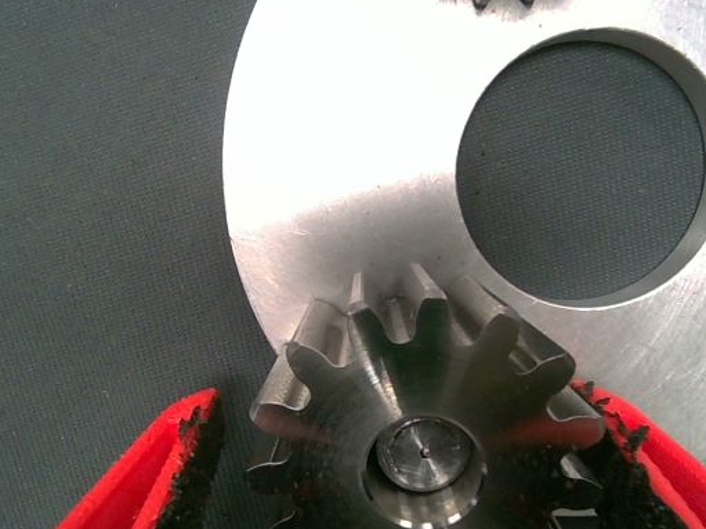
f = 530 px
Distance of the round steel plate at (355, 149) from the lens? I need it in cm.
about 9.8 cm
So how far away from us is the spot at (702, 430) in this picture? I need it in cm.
about 10.5 cm
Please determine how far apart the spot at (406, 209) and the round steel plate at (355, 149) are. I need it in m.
about 0.015 m
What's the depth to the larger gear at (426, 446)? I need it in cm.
about 7.4 cm
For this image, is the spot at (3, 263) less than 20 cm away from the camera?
yep
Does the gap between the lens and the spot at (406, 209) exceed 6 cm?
yep
